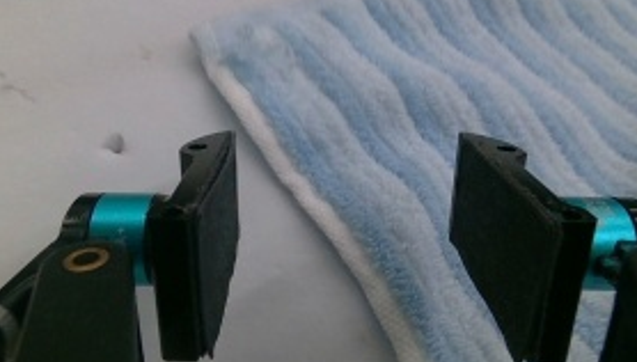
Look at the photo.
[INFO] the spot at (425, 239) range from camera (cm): 13.4
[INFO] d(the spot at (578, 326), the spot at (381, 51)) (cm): 10.0
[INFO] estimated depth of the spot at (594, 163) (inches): 6.3
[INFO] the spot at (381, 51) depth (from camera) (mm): 167
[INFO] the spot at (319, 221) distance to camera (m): 0.130
